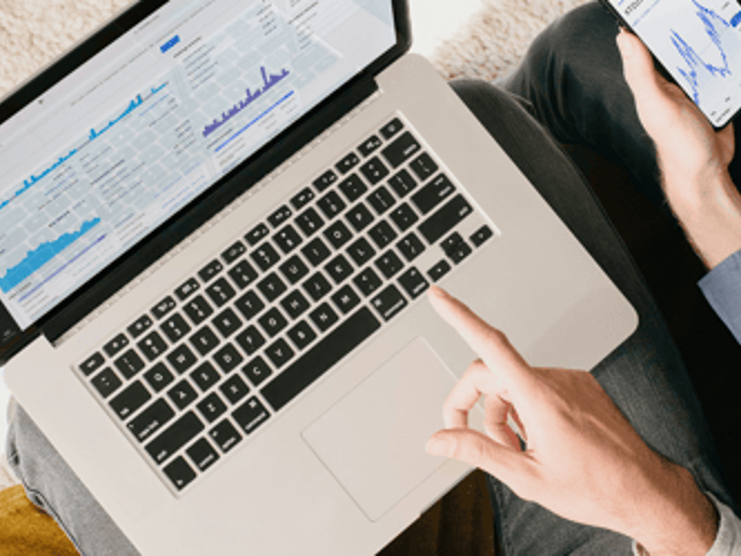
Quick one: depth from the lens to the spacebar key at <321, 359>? It's 21.2 in away.
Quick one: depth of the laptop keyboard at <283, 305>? It's 21.3 in away.
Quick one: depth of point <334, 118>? It's 21.7 in away.
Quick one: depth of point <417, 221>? It's 21.8 in away.
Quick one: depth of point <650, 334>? It's 24.1 in away.
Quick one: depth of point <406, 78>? It's 22.1 in away.
